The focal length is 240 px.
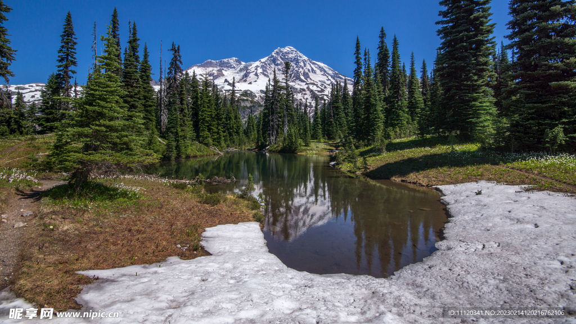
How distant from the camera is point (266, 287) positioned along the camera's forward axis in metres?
6.14

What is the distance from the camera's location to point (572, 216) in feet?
30.2

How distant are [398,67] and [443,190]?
4691 cm

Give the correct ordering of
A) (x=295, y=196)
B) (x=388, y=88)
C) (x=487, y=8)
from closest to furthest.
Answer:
(x=295, y=196)
(x=487, y=8)
(x=388, y=88)

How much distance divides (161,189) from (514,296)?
55.0 ft

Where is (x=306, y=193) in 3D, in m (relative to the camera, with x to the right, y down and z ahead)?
(1.66, 2.75, 21.55)

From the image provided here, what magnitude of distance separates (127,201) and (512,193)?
20025 millimetres

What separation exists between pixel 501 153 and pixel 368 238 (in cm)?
1899

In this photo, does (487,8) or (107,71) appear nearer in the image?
(107,71)

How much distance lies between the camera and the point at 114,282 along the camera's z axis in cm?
587

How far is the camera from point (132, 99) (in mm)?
34844

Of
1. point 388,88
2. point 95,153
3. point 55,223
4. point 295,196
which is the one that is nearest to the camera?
point 55,223

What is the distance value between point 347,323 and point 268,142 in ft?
234

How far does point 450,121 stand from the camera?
93.6 ft

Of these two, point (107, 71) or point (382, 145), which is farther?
point (382, 145)

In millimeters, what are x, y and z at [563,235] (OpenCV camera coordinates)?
(8790, 2343, 7812)

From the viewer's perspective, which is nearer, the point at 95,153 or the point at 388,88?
the point at 95,153

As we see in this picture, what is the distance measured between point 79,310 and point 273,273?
4.38 meters

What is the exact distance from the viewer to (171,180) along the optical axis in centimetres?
1997

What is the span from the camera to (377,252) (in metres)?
9.69

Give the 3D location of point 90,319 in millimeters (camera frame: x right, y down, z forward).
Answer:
(-3528, 2823, 4379)

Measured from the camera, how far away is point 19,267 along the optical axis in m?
6.05

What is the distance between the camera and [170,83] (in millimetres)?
56531
